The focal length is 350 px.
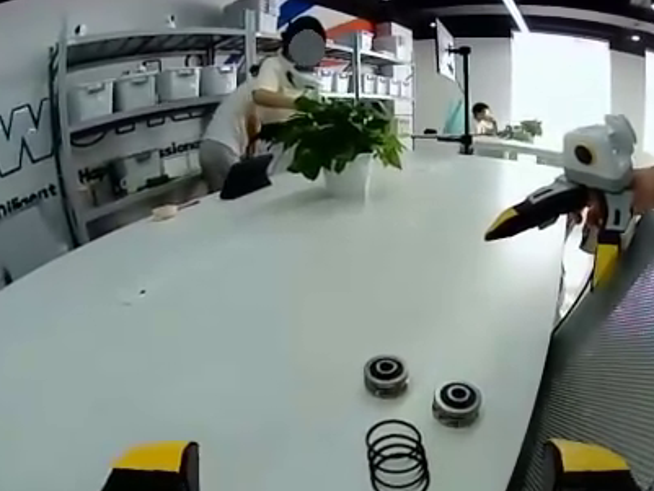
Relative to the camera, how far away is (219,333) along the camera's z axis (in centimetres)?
41.6

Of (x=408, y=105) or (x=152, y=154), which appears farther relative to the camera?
(x=408, y=105)

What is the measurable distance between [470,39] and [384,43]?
1.575 meters

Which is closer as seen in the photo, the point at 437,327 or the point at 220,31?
the point at 437,327

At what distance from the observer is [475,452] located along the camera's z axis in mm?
214

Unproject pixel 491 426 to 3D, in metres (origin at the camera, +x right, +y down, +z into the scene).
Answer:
(0.133, 0.150, 0.234)

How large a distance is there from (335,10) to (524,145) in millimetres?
2780

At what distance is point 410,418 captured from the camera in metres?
0.260

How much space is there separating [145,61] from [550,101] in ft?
15.655

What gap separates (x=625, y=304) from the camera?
0.228 meters

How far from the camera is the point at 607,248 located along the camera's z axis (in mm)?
277

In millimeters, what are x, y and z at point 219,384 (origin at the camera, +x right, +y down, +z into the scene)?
(-117, 139, 328)

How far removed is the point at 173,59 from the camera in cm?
241.2

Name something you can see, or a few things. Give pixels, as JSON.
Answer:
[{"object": "rings", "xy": [397, 460]}]

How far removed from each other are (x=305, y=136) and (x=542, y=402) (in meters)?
0.847

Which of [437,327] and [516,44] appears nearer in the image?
[437,327]

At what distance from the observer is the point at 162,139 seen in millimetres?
2553

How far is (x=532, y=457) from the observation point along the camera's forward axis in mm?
201
